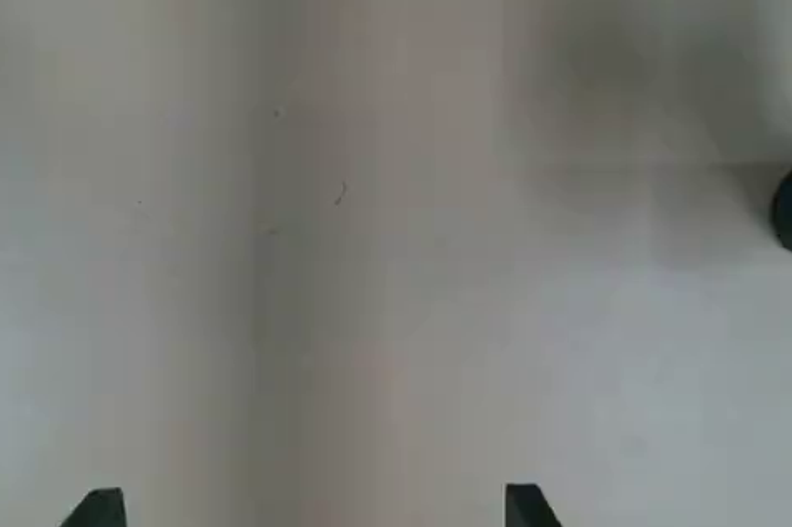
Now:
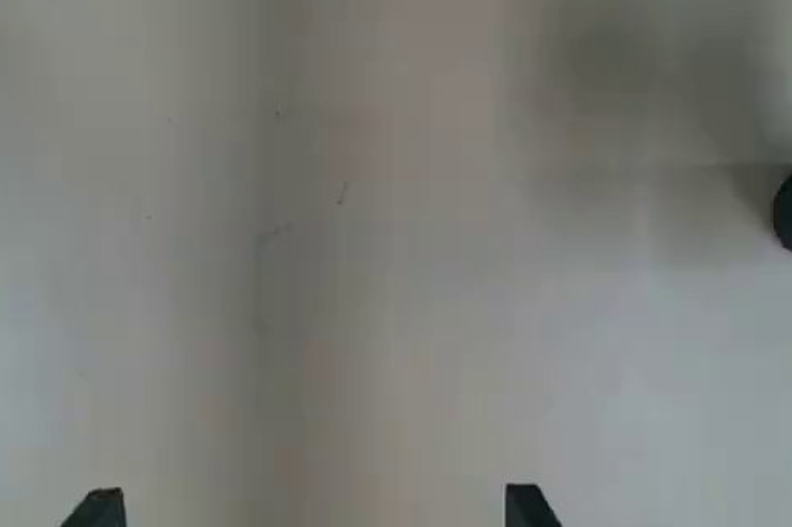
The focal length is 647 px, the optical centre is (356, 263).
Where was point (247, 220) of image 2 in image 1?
[245, 220]
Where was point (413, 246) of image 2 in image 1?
[411, 247]
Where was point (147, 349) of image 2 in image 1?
[145, 350]
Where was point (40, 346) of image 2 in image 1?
[39, 347]
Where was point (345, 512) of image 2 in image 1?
[343, 513]
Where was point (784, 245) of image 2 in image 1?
[784, 244]
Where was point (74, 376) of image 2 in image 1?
[72, 377]
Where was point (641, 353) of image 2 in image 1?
[640, 353]
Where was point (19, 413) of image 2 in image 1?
[18, 413]
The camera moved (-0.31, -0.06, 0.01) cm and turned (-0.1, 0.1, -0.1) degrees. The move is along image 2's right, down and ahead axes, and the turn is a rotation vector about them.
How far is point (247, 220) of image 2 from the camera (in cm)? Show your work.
In image 1: (245, 220)
Lens distortion: small
Corrected for the turn = (245, 220) rotated by (0.1, -0.1, 0.1) degrees = (244, 219)
Disparity in x = 244 - 247 = -3 px, too small to triangulate
Depth by eye ≈ 61.5 cm
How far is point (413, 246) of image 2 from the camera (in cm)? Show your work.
In image 1: (411, 247)
Lens distortion: small
Corrected for the turn = (411, 247) rotated by (0.1, -0.1, 0.1) degrees = (410, 246)
Disparity in x = 410 - 413 = -3 px, too small to triangulate
Depth by eye ≈ 61.5 cm
